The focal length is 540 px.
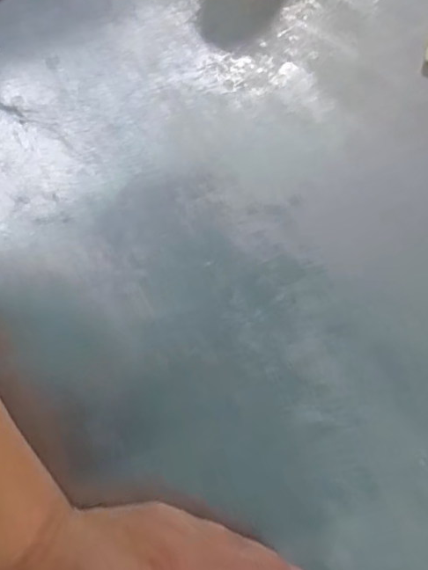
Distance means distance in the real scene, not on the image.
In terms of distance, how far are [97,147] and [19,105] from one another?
0.075 meters

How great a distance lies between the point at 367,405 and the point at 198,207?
0.181 meters

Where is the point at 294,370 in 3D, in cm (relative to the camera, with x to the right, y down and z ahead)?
(5.3, 5.6, 40.1)

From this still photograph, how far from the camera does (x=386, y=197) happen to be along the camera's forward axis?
44.1 centimetres

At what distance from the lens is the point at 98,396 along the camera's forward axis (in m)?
0.385

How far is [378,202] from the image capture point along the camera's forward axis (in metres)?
0.439

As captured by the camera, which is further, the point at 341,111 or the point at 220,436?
the point at 341,111

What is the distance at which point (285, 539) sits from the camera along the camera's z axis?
1.237 feet

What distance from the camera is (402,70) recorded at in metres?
0.470

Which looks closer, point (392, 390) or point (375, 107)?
point (392, 390)

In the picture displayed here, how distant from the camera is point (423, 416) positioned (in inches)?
16.09

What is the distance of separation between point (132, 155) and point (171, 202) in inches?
2.01

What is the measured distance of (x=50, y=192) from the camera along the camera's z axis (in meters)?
0.399

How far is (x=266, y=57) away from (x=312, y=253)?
0.179 m

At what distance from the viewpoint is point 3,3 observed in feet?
1.392

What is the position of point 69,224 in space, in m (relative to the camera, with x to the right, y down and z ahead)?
(-0.111, -0.047, 0.397)

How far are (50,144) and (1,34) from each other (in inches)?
4.66

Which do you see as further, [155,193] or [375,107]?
[375,107]

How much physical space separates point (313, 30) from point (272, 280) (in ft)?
0.774

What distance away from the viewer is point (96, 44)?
431mm

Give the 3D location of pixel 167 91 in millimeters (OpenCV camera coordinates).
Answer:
(-39, -165, 432)
